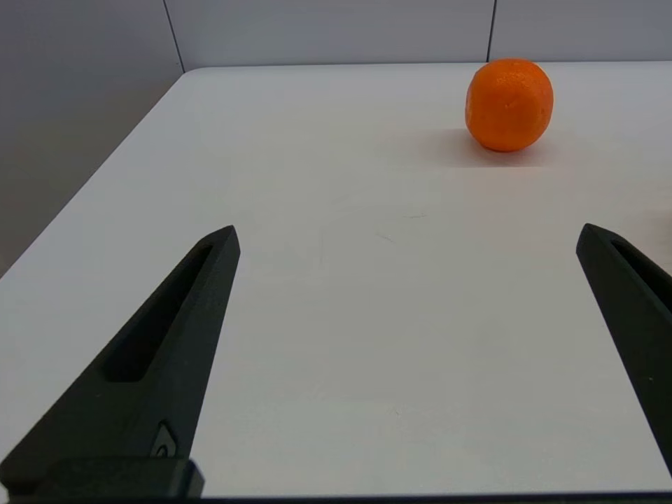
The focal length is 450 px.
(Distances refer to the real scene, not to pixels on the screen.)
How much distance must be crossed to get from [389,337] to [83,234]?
24.4 centimetres

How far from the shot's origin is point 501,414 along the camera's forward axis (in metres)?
0.208

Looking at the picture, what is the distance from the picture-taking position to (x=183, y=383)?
3.31 inches

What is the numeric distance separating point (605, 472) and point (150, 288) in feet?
0.887

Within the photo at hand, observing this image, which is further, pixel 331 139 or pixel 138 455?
pixel 331 139

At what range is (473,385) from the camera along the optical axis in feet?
0.727

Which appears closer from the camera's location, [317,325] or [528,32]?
[317,325]

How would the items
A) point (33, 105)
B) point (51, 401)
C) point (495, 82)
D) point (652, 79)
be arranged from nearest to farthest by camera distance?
point (51, 401), point (495, 82), point (652, 79), point (33, 105)

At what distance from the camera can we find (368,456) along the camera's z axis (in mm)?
200

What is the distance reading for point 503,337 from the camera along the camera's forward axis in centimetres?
24.2

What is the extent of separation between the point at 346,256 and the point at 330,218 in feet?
0.149

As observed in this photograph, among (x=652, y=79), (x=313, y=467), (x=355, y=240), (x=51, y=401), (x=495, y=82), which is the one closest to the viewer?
(x=313, y=467)

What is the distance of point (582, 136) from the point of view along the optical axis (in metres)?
0.408

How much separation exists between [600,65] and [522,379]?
0.506m

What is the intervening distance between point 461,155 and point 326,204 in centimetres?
13.6

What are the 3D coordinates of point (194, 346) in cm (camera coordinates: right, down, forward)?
(-2.7, 1.9, 9.1)

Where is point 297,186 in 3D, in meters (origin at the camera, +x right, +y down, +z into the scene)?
(-0.030, -0.054, 0.376)

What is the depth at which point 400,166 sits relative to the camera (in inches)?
15.37

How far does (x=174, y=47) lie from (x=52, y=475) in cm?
63.7

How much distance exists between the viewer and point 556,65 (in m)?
0.553

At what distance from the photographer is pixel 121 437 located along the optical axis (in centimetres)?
6.7

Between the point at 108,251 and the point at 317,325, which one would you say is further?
the point at 108,251

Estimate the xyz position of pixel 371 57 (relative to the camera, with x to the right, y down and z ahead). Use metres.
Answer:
(0.047, -0.253, 0.585)
